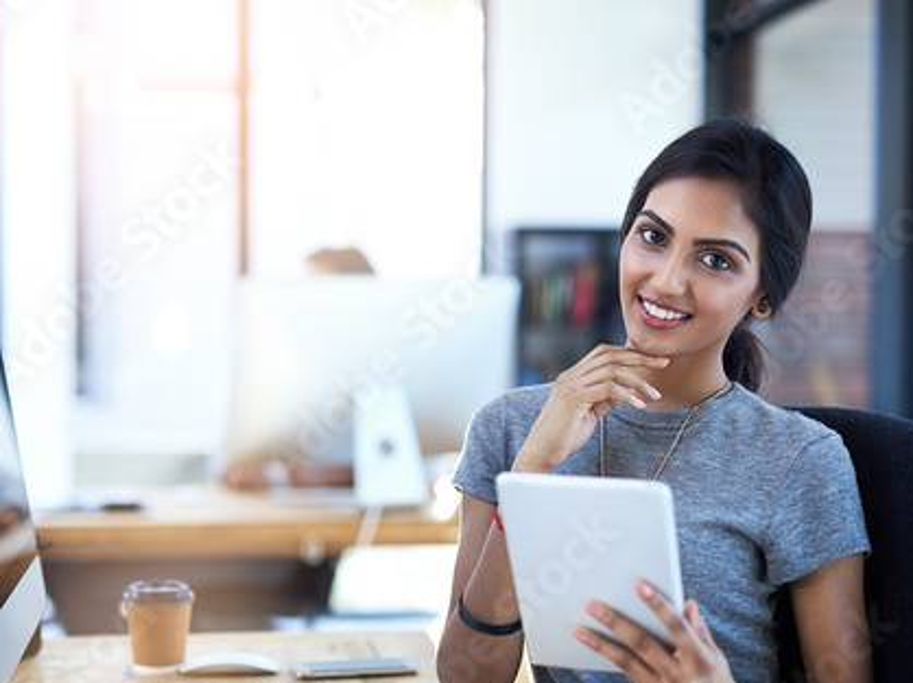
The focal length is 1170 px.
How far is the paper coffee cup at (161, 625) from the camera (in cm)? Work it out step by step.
Opposite edges: (158, 580), (158, 671)
True size ≈ 11.6 cm
Size in pixels = 671 − 580 = 91 px
Distance = focal length × true size ÷ size in pixels = 1170 × 11.6 ÷ 91 = 149.1 cm
